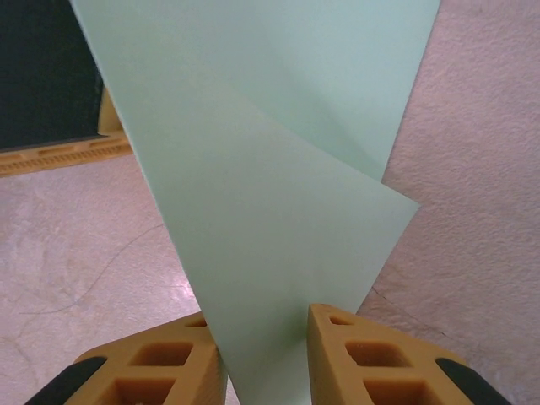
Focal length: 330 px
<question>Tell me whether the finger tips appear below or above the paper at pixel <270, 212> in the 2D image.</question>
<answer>below</answer>
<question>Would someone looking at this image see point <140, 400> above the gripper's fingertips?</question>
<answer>no</answer>
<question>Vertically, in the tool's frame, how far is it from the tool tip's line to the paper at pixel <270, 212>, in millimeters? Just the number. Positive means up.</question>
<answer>+33</answer>
